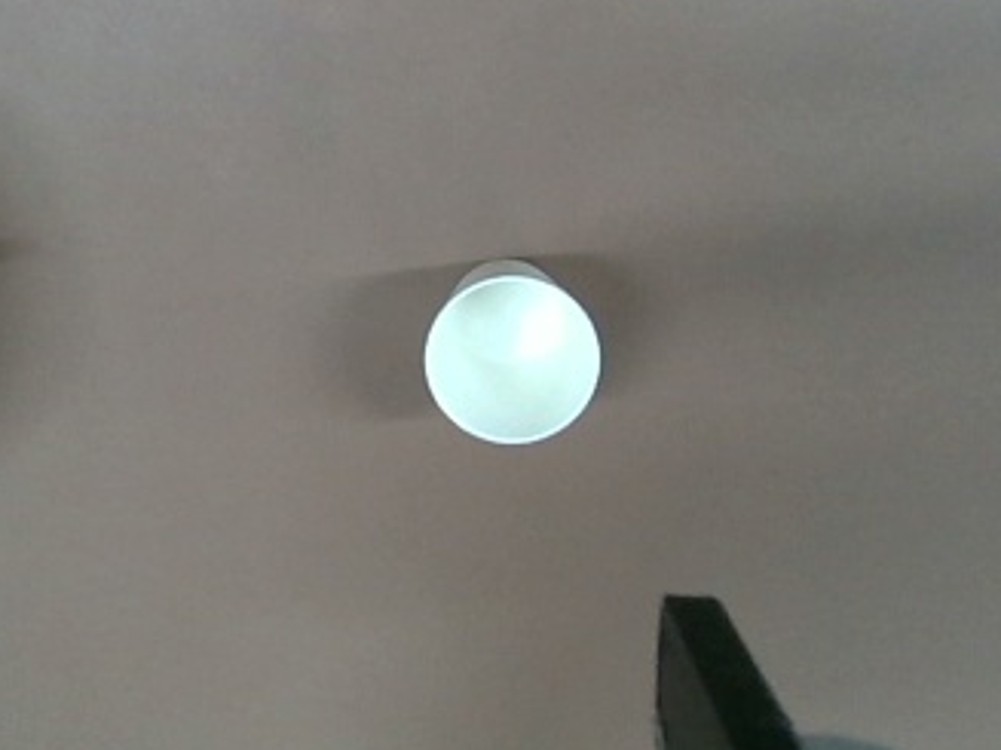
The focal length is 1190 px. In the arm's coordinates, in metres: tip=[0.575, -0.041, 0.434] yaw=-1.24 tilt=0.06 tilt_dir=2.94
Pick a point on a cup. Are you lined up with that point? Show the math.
Cup: at (509, 353)
Spot straight below the gripper: (389, 215)
Gap right in the image ≈ 0.054 m
Gap up in the image ≈ -0.048 m
Image right, in the arm's axes = (cos(yaw), sin(yaw)) = (cos(-1.24), sin(-1.24)) = (0.325, -0.946)
Image up, in the arm's axes = (-sin(yaw), cos(yaw)) = (0.946, 0.325)
Move = gap right · image right + gap up · image up = 0.054 · (0.325, -0.946) + (-0.048) · (0.946, 0.325) = (-0.028, -0.067) m
New position = tip + move = (0.575, -0.041) + (-0.028, -0.067) = (0.547, -0.108) m
Length of the move = √((-0.028)² + (-0.067)²) = 0.073 m
Lined up (within 0.02 m)? 0.073 ≥ 0.02, so no
